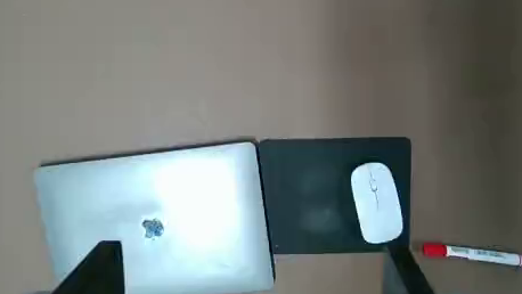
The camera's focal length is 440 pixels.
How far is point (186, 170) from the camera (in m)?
0.596
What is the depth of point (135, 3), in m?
0.581
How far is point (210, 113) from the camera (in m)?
0.597
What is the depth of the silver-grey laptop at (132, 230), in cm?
61.0
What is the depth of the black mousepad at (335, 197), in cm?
62.3
